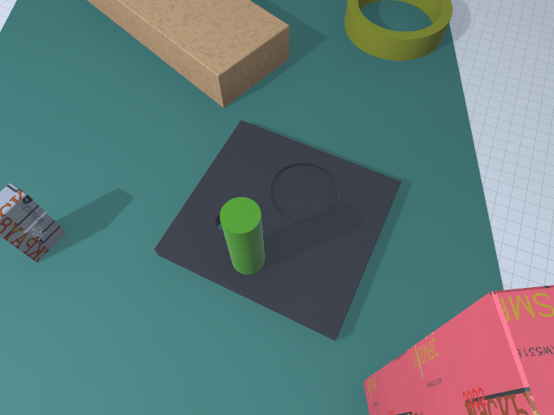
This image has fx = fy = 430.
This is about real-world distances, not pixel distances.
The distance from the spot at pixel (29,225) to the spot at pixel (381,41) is 0.31 meters.
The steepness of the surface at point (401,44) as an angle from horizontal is 90 degrees.
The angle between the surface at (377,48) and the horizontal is 90 degrees.
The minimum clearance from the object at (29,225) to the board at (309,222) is 0.07 meters.
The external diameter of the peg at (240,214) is 0.02 meters.
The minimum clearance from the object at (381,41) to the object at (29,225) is 0.30 meters.
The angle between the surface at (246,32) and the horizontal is 0 degrees.
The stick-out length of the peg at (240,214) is 0.06 meters.
